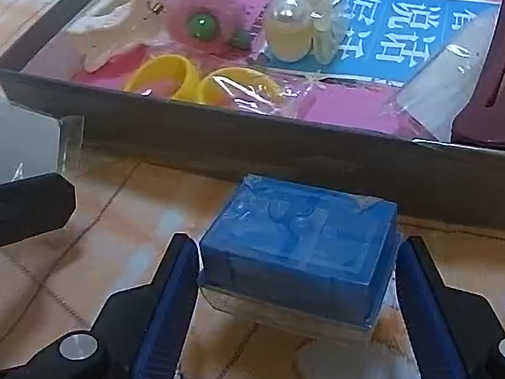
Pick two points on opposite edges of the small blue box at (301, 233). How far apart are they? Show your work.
Actual size ≈ 2.9 cm
Endpoints: (284, 307), (313, 187)
Size in pixels = √((313 - 284)² + (307 - 187)²) = 123 px
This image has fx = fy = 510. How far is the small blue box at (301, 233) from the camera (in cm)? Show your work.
Distance from the camera = focal length × actual size / size in pixels = 510 × 2.9 / 123 = 12.0 cm
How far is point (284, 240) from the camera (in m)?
0.11
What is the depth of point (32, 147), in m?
0.16
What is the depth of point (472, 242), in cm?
15.9
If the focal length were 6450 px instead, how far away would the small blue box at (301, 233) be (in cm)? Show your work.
Distance from the camera = focal length × actual size / size in pixels = 6450 × 2.9 / 123 = 152.1 cm
